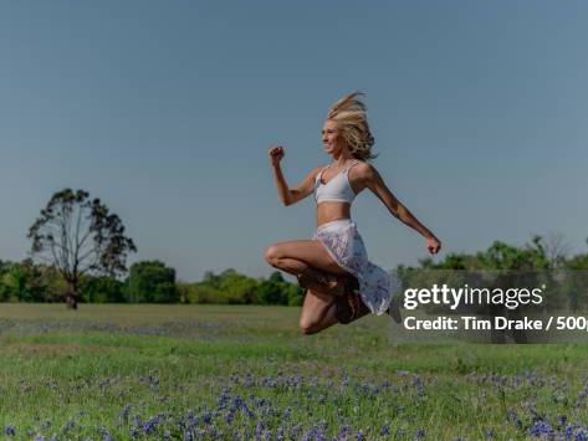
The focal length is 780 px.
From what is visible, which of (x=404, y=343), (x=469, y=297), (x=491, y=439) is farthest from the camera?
(x=404, y=343)

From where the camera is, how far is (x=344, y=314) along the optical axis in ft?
17.3

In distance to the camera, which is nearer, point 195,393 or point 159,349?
point 195,393

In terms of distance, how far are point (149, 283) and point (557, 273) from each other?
2881 cm

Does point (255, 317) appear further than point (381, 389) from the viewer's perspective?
Yes

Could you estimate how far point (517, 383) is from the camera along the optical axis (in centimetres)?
1208

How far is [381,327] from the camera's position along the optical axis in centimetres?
2648

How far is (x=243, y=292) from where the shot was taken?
48.8 m

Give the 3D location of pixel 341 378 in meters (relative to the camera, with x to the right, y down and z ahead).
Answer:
(0.74, 2.48, 12.27)

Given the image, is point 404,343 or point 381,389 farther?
point 404,343

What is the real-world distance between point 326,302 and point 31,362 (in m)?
9.12

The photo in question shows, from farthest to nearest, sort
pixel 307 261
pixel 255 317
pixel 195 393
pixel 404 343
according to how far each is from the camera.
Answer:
1. pixel 255 317
2. pixel 404 343
3. pixel 195 393
4. pixel 307 261

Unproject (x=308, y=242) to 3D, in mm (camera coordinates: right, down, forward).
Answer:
(96, 145, 5042)

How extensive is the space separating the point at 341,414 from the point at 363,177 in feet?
13.1

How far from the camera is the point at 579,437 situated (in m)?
7.24

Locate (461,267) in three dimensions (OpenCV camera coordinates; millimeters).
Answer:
(7000, 1973, 32431)

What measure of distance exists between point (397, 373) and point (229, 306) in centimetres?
3463

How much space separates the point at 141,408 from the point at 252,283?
40.7 m

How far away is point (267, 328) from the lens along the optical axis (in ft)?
88.3

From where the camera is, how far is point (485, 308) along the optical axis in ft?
66.3

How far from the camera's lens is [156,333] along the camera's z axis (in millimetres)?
22091

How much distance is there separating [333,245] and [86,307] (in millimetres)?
40279

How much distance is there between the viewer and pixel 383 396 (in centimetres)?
960
